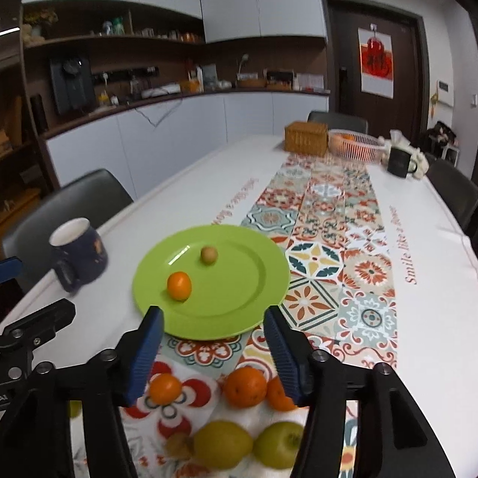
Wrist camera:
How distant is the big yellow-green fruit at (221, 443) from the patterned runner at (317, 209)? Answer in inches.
18.1 inches
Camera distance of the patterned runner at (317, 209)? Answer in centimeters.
46.1 centimeters
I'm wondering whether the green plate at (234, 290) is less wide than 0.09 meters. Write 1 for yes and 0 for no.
0
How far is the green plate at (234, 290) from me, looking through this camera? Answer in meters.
0.309 meters
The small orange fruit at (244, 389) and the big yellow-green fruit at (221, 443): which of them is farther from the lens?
The small orange fruit
